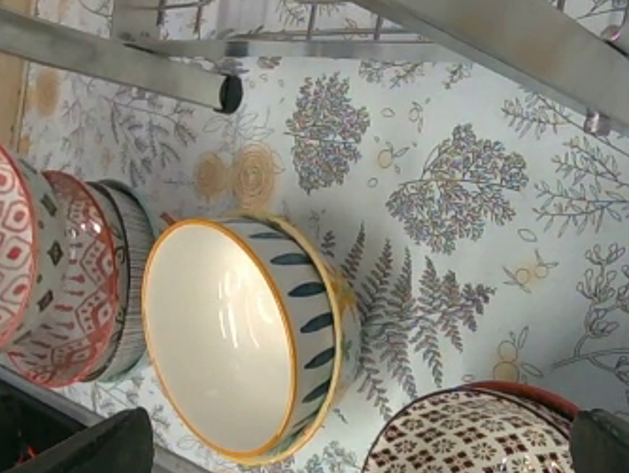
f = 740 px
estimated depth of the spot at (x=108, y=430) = 12.4 centimetres
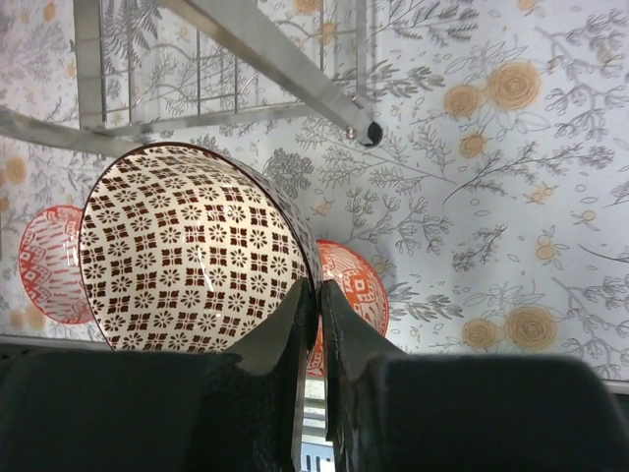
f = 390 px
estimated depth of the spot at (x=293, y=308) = 11.3 centimetres
